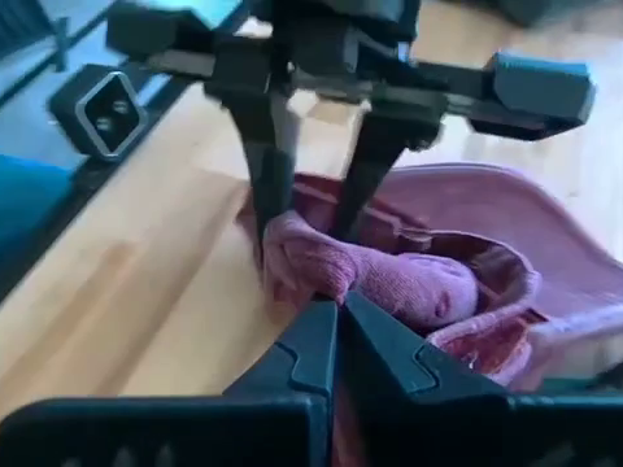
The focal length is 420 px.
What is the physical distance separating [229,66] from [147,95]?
0.174 meters

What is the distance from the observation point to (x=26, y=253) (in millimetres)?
250

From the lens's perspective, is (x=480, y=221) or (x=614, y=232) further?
(x=614, y=232)

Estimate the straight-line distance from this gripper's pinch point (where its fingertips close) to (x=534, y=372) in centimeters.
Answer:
8.7

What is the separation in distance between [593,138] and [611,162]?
0.023 meters

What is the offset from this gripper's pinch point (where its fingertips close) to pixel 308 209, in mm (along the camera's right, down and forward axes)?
(-10, -30, 76)

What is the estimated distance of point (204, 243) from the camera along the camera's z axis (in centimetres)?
24.9

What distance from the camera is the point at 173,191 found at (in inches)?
10.74

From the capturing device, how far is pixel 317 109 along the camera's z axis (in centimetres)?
31.0

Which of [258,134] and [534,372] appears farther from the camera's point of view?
[258,134]

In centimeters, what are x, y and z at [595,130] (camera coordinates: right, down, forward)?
(19.2, -7.0, 28.7)

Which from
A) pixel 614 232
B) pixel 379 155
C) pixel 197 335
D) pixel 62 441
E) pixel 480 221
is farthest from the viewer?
pixel 614 232

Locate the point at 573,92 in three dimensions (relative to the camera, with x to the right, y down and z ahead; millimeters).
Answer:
(83, -45, 134)

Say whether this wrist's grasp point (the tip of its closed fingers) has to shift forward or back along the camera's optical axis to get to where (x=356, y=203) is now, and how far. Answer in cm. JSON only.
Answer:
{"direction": "forward", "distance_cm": 6.7}

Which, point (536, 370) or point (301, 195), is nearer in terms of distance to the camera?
point (536, 370)

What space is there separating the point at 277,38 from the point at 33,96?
2.093 m

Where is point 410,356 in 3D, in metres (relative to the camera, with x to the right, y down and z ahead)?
(0.017, 0.020, 0.070)

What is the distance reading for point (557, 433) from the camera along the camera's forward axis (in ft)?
0.116

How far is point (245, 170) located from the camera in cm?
27.9

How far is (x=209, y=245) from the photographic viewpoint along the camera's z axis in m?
0.248

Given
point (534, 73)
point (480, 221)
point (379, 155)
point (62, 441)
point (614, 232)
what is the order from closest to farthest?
point (62, 441)
point (534, 73)
point (379, 155)
point (480, 221)
point (614, 232)

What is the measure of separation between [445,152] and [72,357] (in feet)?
0.827

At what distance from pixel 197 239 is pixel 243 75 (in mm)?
117

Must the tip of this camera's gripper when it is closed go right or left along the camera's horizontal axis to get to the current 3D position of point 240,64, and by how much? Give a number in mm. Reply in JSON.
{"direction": "left", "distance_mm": 36}

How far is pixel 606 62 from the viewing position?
1.068ft

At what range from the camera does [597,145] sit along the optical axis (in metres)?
0.278

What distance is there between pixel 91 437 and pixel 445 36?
0.390 meters
